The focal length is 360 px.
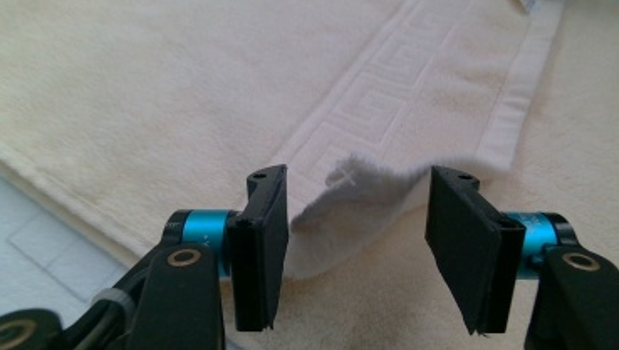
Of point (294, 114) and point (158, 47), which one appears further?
point (158, 47)

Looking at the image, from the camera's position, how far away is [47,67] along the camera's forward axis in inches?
8.40

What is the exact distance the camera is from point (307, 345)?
12.8 cm

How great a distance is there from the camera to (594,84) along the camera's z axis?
224 millimetres

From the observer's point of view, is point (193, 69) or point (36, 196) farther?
point (193, 69)

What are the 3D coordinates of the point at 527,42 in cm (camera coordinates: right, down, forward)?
(15.5, -9.4, 25.1)

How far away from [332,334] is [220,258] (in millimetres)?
71

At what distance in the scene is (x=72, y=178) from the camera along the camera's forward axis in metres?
0.170

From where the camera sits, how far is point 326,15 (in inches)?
10.14

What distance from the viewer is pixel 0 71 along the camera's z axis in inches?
8.27

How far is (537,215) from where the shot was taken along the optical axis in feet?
0.261

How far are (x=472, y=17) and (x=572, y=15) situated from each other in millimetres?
85

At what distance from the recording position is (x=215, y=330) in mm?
52

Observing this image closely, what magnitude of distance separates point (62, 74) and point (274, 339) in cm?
19.1

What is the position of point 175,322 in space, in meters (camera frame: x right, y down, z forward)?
(-0.020, 0.022, 0.054)

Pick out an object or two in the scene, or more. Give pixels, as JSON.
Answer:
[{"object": "towel", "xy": [363, 195]}]

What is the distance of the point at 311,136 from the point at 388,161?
42 mm

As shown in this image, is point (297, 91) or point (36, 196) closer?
point (36, 196)
